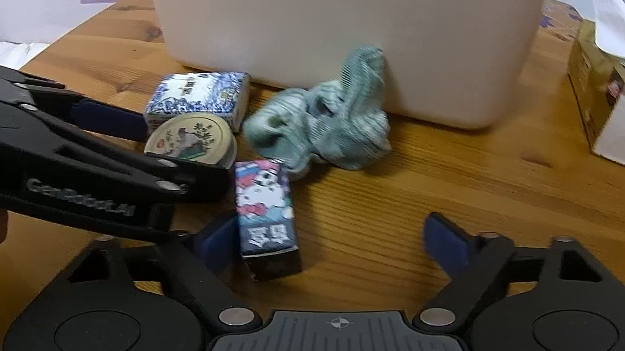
(1) Teleop here, how wide is the small Hello Kitty box near <270, 251> so I can set the jaws in cm?
Solution: 2.3 centimetres.
(2) If I'm looking through this camera, how far away is the teal scrunchie in cm?
Solution: 16.1 centimetres.
(3) how far away is the teal scrunchie near <336, 121> from the small Hello Kitty box near <270, 251>
(in cm)
Solution: 6.8 centimetres.
(4) When you look at this photo, can you tell me which of the two, the small Hello Kitty box near <270, 251> or the tissue box near <219, 93>, is positioned farther away from the camera that took it?
Solution: The tissue box.
